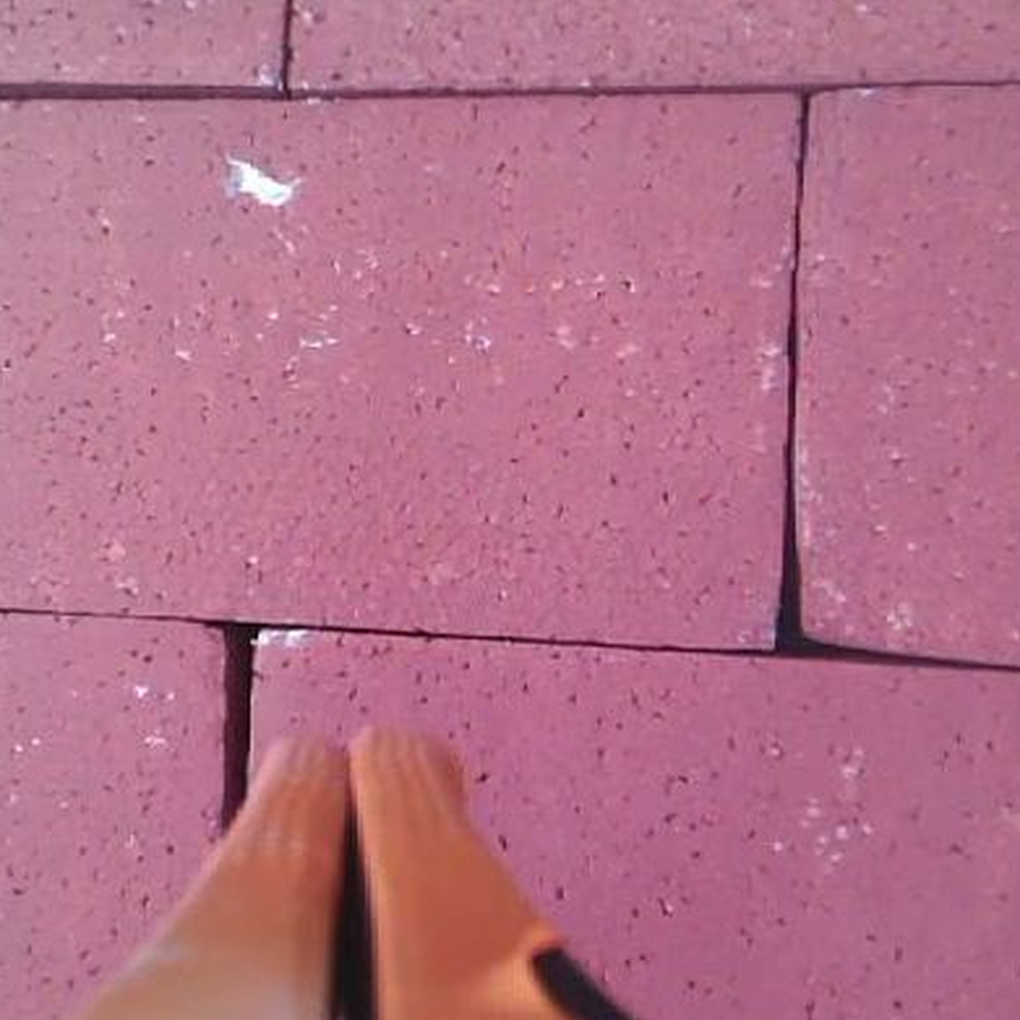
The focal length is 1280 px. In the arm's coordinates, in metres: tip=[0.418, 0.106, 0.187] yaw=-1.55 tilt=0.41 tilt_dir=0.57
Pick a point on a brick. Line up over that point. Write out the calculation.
Brick: pixel (1000, 444)
Spot straight below the gripper: (511, 631)
Error right in the picture ≈ 0.097 m
Error up in the picture ≈ 0.042 m
Picture right, in the arm's axes = (cos(yaw), sin(yaw)) = (cos(-1.55), sin(-1.55)) = (0.021, -1.000)
Picture up, in the arm's axes = (-sin(yaw), cos(yaw)) = (1.000, 0.021)
Move = error right × picture right + error up × picture up = 0.097 × (0.021, -1.000) + 0.042 × (1.000, 0.021) = (0.044, -0.096) m
Target = tip + move = (0.418, 0.106) + (0.044, -0.096) = (0.462, 0.010) m
Distance to move = √(0.044² + (-0.096)²) = 0.106 m
Lined up already (within 0.02 m)? 0.106 ≥ 0.02, so no
